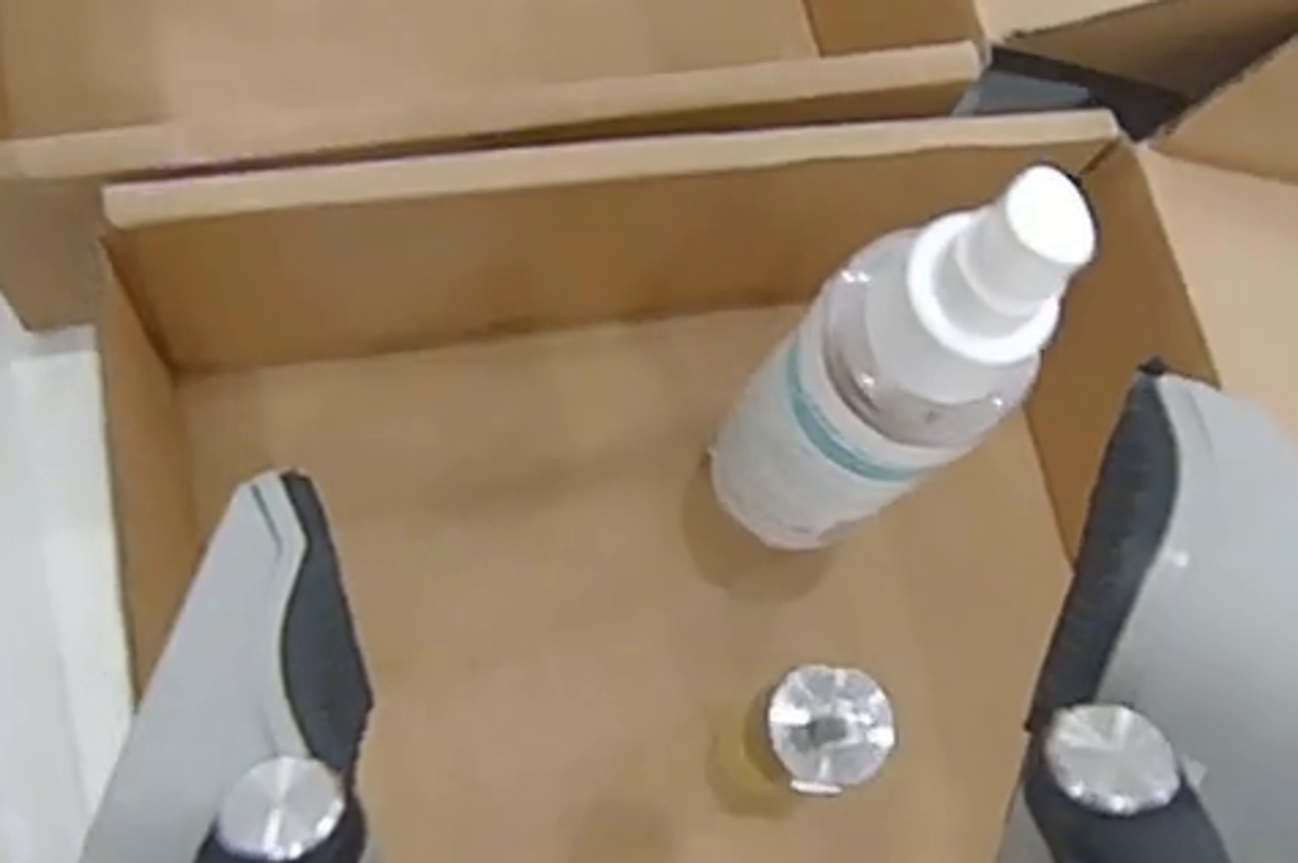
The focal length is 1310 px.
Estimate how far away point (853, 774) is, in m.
0.256
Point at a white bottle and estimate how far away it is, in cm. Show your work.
Pixel: (938, 318)
Edges: (832, 279), (987, 433)
Size in the image = √((987 - 832)² + (433 - 279)²) = 218 px
Actual size ≈ 3.8 cm
Depth = focal length · actual size / size in the image = 1310 · 3.8 / 218 = 22.8 cm
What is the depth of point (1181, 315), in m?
0.284
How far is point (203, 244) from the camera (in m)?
0.244
